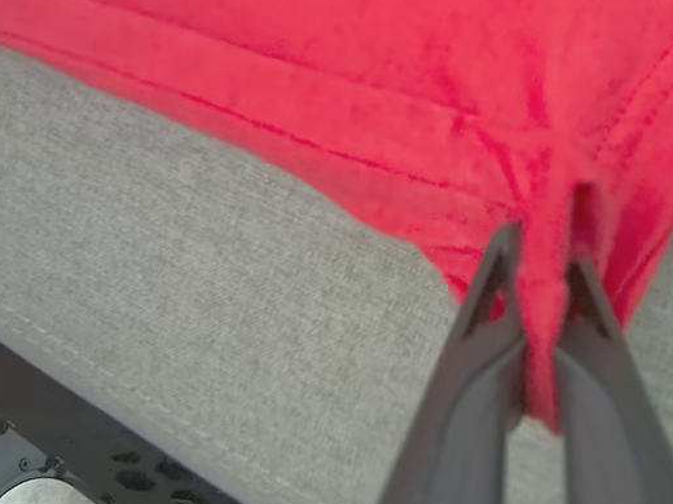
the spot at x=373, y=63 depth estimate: 6 inches.
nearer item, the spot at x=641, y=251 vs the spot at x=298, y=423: The spot at x=641, y=251.
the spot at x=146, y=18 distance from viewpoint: 7 inches.
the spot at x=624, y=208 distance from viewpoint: 4 inches.
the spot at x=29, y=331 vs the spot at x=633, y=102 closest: The spot at x=633, y=102.
